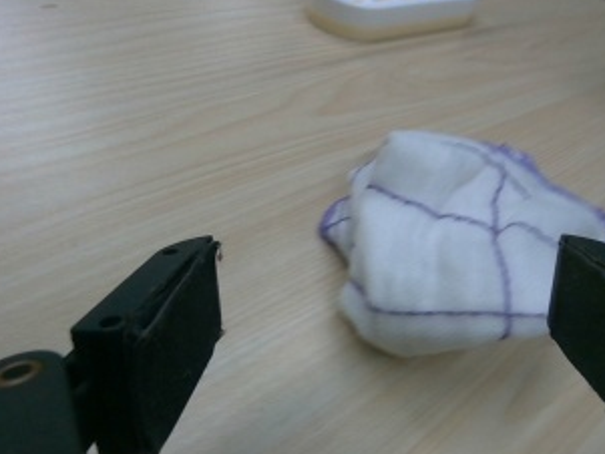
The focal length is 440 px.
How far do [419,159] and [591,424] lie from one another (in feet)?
0.408

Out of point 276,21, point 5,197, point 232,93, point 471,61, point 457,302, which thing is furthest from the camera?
point 471,61

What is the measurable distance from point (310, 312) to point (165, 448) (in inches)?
2.51

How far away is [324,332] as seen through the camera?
0.161 m

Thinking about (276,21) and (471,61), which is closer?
(276,21)

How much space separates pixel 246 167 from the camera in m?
0.210

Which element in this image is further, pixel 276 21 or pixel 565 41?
pixel 565 41

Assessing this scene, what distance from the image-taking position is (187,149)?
0.689 ft

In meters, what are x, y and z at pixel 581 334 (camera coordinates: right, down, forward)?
(0.056, 0.021, 0.081)

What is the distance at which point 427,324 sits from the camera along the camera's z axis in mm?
146

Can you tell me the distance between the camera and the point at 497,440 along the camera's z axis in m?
0.144

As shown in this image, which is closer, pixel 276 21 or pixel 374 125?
pixel 374 125

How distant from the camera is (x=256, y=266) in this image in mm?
175

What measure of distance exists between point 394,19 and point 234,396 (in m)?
0.290

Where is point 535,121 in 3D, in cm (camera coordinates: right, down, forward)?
(17.0, -7.7, 30.0)

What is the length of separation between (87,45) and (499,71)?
0.294 meters

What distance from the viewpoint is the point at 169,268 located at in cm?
8.4

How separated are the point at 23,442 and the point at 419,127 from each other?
0.819 feet

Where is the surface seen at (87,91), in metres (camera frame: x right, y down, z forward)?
(-0.103, -0.066, 0.223)

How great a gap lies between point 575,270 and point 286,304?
0.345 feet

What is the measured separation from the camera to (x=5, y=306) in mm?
148

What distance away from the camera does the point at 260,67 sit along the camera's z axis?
0.270 meters

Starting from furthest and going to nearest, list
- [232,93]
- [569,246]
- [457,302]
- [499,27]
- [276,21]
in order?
[499,27], [276,21], [232,93], [457,302], [569,246]
